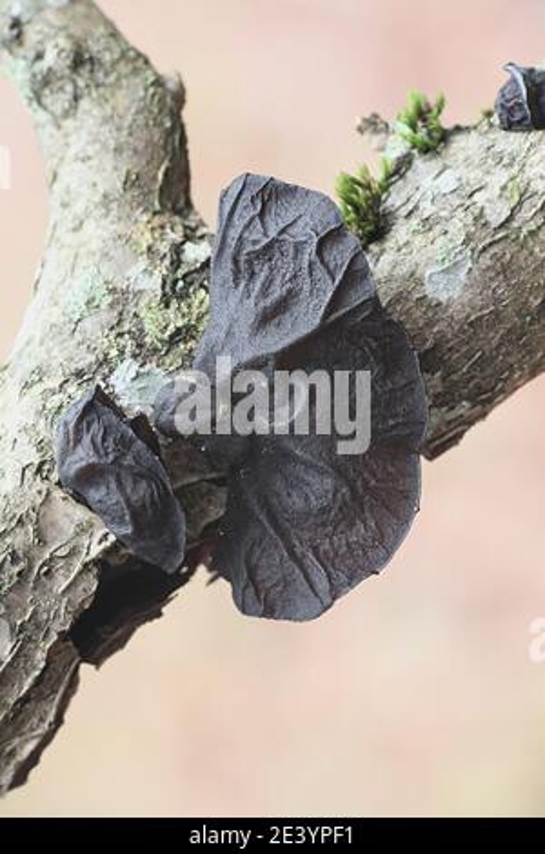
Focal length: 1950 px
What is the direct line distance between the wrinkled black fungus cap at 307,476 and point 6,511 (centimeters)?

3.9cm.

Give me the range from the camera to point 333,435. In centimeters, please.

22.7cm.

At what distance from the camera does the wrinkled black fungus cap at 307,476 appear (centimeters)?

23.0cm.

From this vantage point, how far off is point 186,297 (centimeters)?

24.6cm.

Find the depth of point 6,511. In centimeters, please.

24.0cm.

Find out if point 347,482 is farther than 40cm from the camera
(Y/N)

N.

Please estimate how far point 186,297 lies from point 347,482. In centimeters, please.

3.4cm.

